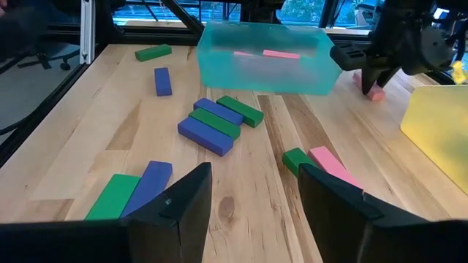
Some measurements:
To be level with the purple block at (158, 172), the gripper must still advance 12.7 cm.
Measured against the claw, the purple block at (158, 172) lies left.
The estimated depth of the blue-purple block at (208, 105) from the camera is 35.6 cm.
To grasp the blue-purple block at (208, 105), the jaws have to slide left.
The remaining forward travel before the fingers are even with the green block at (252, 115) is 23.8 cm.
